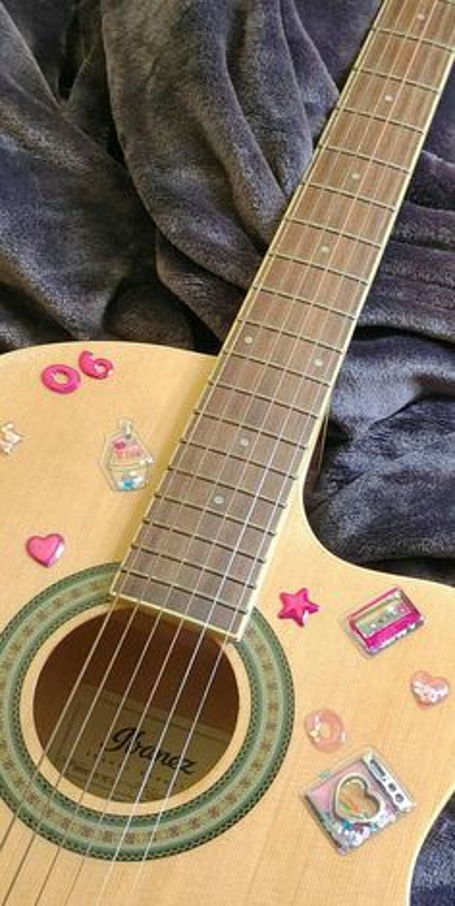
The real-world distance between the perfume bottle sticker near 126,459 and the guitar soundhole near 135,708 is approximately 12.1 cm.
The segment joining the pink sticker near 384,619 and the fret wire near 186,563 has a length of 9.6 cm.
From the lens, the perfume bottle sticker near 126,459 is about 87.2 cm away.
